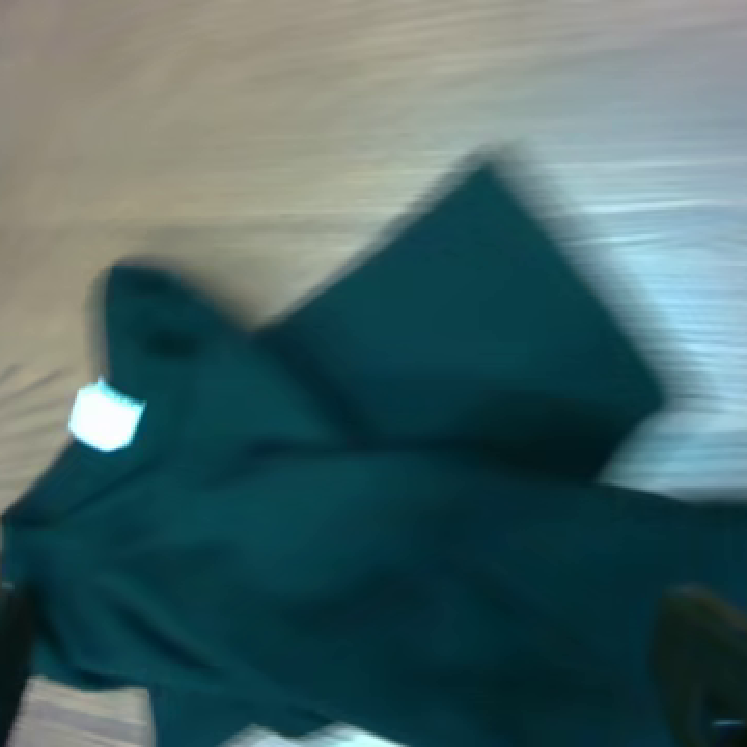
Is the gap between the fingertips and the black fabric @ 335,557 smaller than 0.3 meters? yep
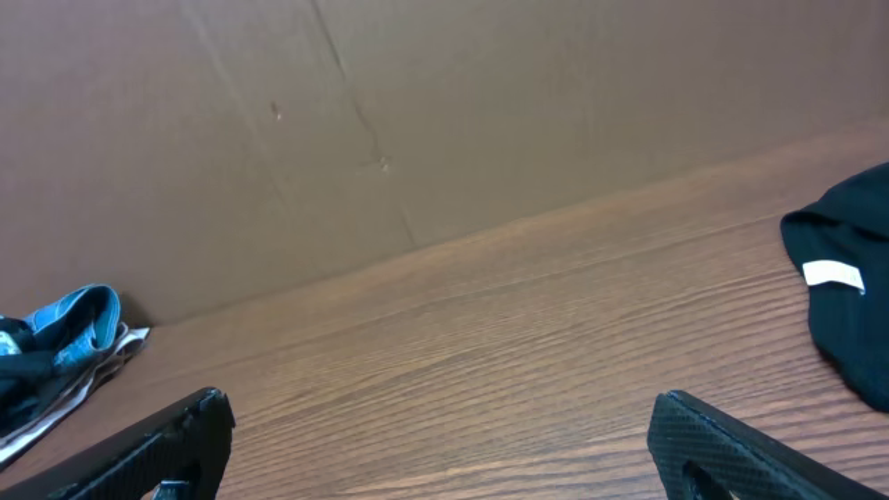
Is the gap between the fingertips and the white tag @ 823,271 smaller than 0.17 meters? nope
